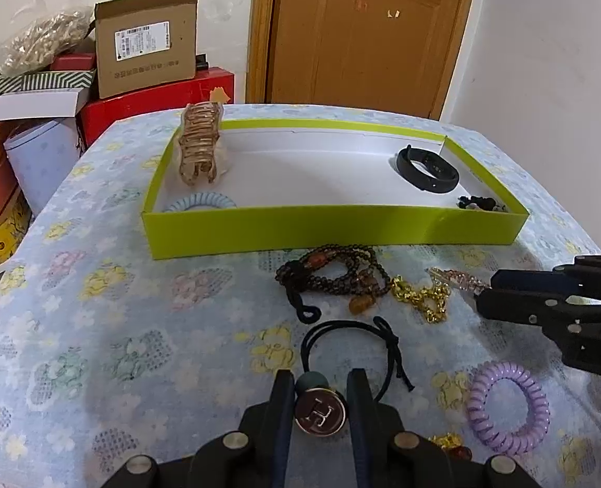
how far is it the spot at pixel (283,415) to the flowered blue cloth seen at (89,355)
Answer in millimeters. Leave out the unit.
111
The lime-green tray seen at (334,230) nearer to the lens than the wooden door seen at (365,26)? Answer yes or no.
yes
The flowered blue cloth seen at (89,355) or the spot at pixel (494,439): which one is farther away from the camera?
flowered blue cloth seen at (89,355)
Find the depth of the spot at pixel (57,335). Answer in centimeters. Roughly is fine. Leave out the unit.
13
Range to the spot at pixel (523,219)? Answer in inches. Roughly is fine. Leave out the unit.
8
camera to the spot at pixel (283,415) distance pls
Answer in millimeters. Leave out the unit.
82
